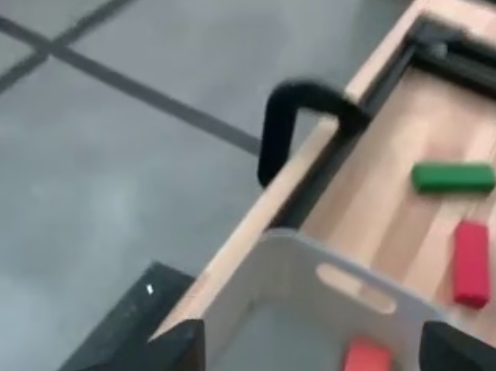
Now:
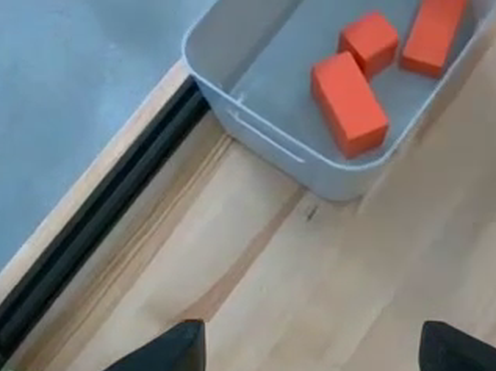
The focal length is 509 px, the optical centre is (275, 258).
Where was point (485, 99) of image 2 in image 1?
out of view
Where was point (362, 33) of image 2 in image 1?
out of view
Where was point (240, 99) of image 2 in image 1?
out of view
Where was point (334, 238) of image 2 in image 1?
out of view
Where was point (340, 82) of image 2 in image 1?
out of view
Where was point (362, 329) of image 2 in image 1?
out of view
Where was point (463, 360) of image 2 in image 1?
on the gripper
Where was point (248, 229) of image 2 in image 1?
out of view
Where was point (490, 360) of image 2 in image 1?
on the gripper
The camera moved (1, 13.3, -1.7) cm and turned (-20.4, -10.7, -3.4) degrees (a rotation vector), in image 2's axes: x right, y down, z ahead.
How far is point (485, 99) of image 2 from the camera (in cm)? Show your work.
Match in image 1: out of view, so can't triangulate
Depth by eye ≈ 35.7 cm
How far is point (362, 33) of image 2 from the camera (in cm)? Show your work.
Match in image 1: out of view, so can't triangulate
Depth by eye ≈ 34.2 cm
